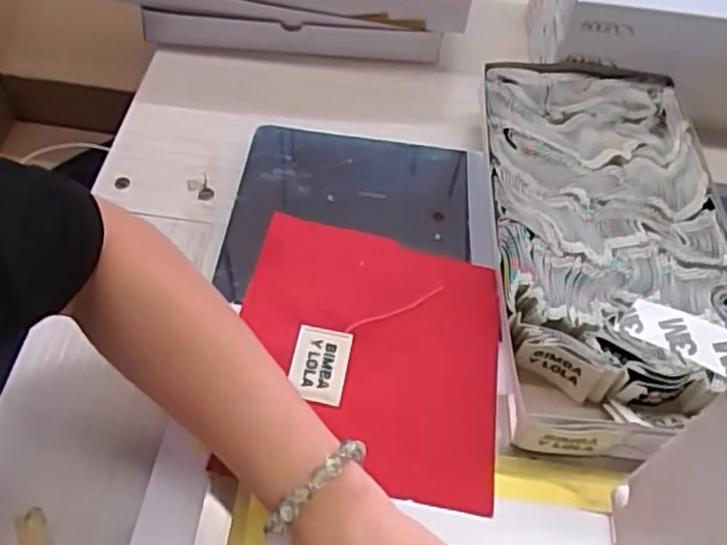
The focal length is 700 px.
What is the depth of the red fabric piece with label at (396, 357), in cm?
45.9
